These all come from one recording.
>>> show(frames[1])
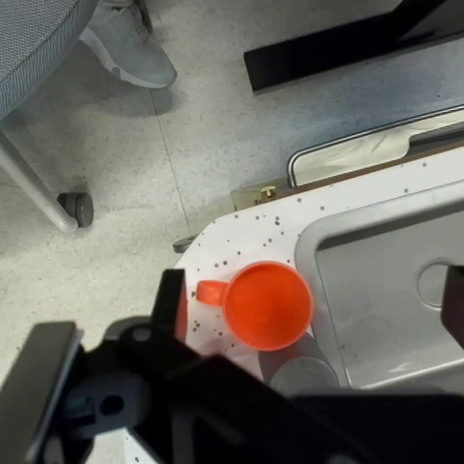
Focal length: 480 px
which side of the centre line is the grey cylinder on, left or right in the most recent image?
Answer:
right
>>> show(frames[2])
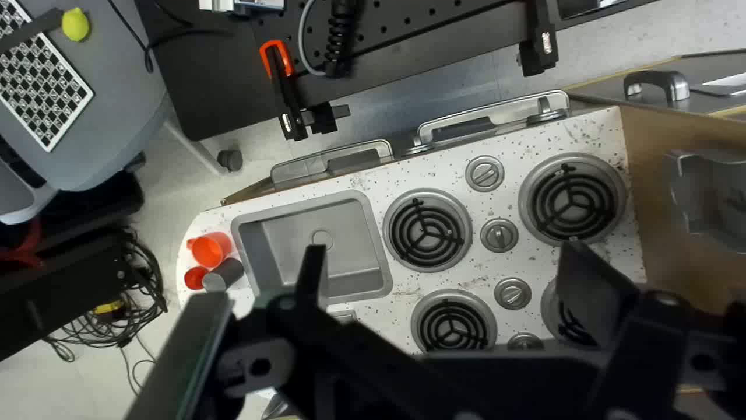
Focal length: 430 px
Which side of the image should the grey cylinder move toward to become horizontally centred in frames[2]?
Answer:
right
